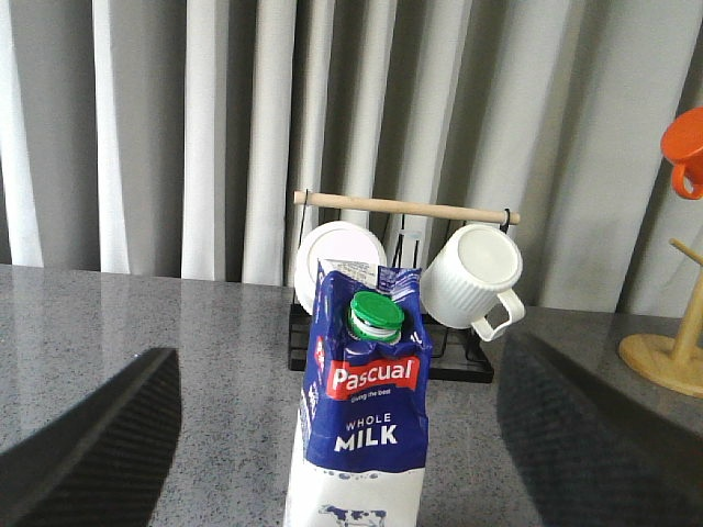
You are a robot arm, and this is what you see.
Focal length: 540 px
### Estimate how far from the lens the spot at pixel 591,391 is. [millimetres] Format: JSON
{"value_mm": 87}

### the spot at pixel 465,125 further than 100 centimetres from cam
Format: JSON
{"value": false}

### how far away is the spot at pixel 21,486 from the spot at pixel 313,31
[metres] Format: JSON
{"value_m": 0.630}

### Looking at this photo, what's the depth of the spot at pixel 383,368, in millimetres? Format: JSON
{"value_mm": 287}

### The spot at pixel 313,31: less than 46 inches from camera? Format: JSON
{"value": true}

